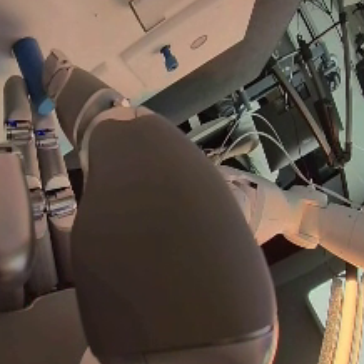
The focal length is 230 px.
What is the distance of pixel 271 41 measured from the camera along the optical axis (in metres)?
0.436

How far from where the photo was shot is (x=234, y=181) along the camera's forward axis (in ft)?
1.328

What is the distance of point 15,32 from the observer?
0.099 metres

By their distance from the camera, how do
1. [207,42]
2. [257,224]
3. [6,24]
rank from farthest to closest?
1. [257,224]
2. [207,42]
3. [6,24]

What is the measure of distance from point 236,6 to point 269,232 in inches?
13.46

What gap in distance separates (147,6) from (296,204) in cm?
51.4

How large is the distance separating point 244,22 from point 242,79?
359mm

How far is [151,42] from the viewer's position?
196 mm

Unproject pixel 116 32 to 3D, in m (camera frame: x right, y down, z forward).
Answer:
(-0.049, -0.099, 0.164)

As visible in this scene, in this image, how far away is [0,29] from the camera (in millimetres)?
88

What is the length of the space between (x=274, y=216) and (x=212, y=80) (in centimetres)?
25.4

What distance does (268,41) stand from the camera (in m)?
0.423

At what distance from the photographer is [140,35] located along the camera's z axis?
188 millimetres

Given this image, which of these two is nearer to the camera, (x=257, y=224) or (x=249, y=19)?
(x=249, y=19)

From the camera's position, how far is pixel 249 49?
41.2 centimetres

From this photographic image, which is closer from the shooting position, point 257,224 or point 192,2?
point 192,2

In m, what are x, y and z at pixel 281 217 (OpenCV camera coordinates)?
(0.214, 0.062, 0.478)

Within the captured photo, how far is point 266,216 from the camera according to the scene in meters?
0.425

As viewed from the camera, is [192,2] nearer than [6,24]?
No

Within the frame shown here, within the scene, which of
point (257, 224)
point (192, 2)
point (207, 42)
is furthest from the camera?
point (257, 224)

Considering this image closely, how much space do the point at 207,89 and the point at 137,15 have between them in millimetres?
407

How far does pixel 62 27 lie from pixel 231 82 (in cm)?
52.3

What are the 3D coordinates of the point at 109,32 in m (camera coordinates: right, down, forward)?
(-0.053, -0.097, 0.158)
